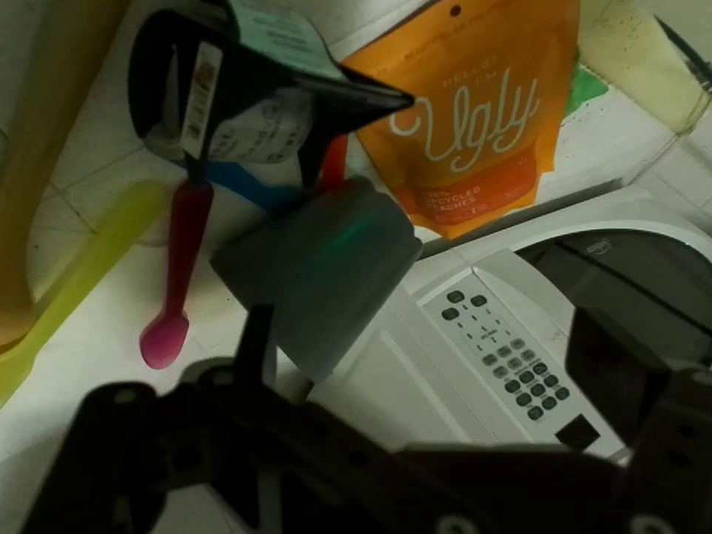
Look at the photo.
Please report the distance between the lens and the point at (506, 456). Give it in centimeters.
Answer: Depth: 9.7 cm.
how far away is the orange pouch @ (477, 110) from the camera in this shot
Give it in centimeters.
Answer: Roughly 32.1 cm from the viewpoint.
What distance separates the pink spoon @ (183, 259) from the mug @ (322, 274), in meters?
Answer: 0.076 m
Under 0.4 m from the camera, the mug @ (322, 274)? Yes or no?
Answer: yes
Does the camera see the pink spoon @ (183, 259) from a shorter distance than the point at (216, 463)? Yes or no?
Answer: no
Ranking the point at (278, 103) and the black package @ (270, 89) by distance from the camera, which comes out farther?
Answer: I think the point at (278, 103).
